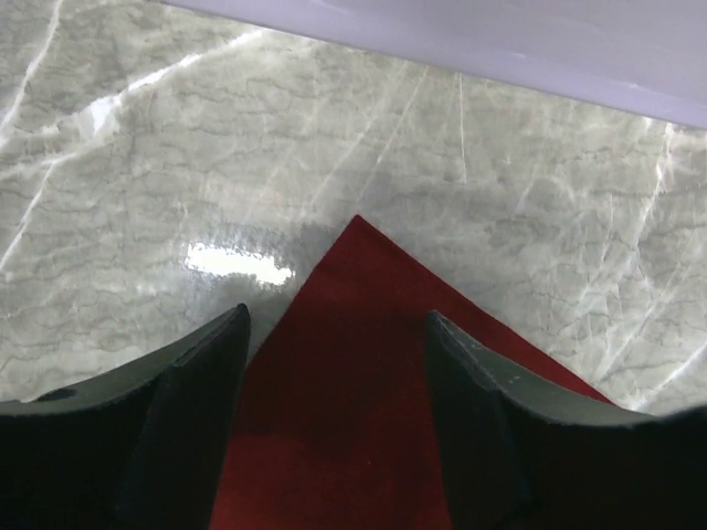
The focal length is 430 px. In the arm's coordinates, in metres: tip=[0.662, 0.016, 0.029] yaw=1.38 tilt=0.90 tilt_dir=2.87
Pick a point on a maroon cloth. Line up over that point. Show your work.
Maroon cloth: at (333, 452)
Going straight down, the gripper lands at: (333, 317)
Error right in the picture ≈ 0.000 m
Error up in the picture ≈ -0.050 m
Picture right, in the arm's axes = (cos(yaw), sin(yaw)) = (cos(1.38), sin(1.38)) = (0.190, 0.982)
Picture up, in the arm's axes = (-sin(yaw), cos(yaw)) = (-0.982, 0.190)
Move = error right · picture right + error up · picture up = 0.000 · (0.190, 0.982) + (-0.050) · (-0.982, 0.190) = (0.049, -0.010) m
New position = tip + move = (0.662, 0.016) + (0.049, -0.010) = (0.711, 0.006) m
Distance to move = √(0.049² + (-0.010)²) = 0.050 m
Lined up already (within 0.02 m)? 0.050 ≥ 0.02, so no
